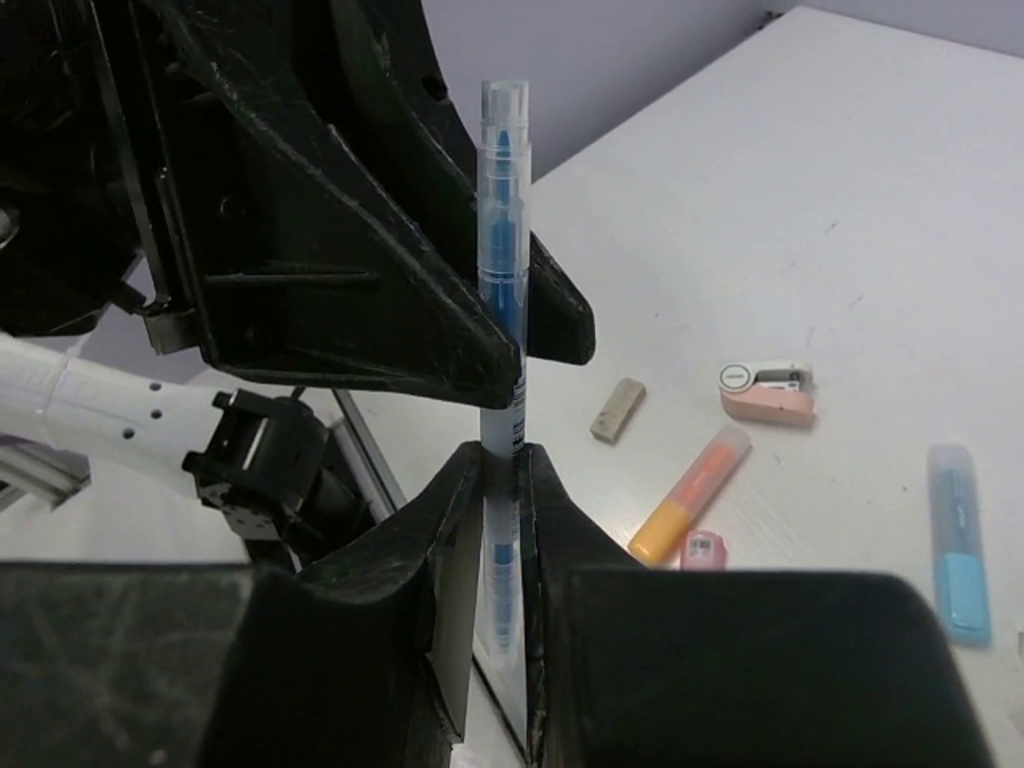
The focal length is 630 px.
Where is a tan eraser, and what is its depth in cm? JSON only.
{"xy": [618, 408], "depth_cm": 48.9}
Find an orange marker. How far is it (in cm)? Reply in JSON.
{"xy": [692, 493], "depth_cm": 42.3}
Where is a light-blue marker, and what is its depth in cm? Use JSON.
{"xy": [957, 544], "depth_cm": 35.3}
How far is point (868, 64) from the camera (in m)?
0.654
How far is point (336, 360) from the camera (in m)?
0.144
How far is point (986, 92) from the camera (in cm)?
57.6
